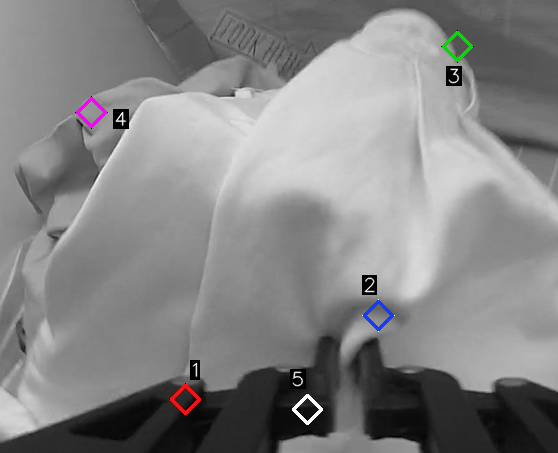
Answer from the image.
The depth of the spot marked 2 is 11.5 centimetres.
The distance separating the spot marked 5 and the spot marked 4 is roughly 30.5 centimetres.
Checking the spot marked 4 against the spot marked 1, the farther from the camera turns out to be the spot marked 4.
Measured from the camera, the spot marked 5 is 9.0 centimetres away.
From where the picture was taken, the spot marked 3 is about 38.9 centimetres away.
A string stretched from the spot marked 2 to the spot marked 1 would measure 5.5 centimetres.
